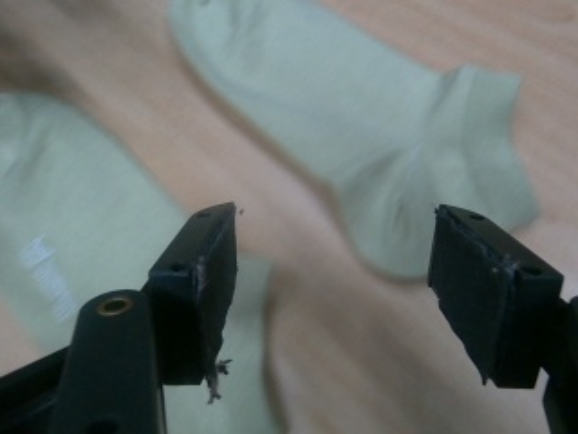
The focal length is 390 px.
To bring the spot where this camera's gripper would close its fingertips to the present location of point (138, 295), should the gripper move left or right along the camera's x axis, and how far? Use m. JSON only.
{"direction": "left", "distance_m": 0.038}

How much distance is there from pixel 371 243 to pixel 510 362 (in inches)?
3.41

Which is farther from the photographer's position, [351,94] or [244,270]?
[351,94]

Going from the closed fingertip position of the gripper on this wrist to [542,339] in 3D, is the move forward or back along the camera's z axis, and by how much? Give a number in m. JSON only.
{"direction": "back", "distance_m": 0.041}

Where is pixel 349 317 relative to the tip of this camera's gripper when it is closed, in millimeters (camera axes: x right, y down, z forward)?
(13, 30, 38)

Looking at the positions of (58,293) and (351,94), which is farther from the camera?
(351,94)

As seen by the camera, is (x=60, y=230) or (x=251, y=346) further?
(x=60, y=230)

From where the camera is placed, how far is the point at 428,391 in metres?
0.139

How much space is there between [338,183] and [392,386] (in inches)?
3.23

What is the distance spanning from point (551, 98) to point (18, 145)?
0.809ft

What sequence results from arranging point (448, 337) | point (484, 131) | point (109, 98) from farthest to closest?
point (109, 98)
point (484, 131)
point (448, 337)

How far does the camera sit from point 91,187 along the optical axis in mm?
179

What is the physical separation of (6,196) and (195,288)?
15.7 centimetres

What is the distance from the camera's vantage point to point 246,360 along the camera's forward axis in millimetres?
148

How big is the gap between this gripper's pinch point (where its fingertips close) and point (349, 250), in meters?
0.049

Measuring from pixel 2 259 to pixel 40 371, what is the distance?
135 millimetres

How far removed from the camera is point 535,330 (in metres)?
0.071

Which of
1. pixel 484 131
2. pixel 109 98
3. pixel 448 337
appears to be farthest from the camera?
pixel 109 98

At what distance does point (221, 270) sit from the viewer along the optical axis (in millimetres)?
89

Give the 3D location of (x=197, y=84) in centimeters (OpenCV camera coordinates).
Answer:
(-4.5, -6.6, 19.4)

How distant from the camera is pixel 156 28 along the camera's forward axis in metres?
0.209

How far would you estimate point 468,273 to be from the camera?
0.084m

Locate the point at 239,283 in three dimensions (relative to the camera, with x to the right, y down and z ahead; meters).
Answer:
(-0.020, 0.027, 0.159)

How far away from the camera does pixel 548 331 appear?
2.80 inches

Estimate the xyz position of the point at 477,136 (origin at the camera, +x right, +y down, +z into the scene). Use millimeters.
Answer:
(82, -35, 169)

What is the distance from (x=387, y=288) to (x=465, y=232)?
69mm

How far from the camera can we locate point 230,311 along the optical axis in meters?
0.155
